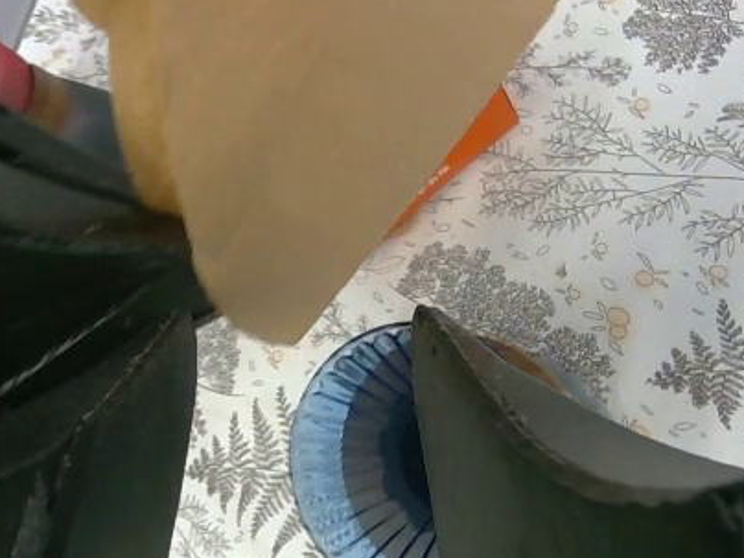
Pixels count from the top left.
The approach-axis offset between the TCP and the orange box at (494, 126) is 0.230m.
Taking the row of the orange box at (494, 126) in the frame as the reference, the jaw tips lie below it.
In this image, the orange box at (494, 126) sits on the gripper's right.
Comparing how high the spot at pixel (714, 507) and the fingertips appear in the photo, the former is lower.
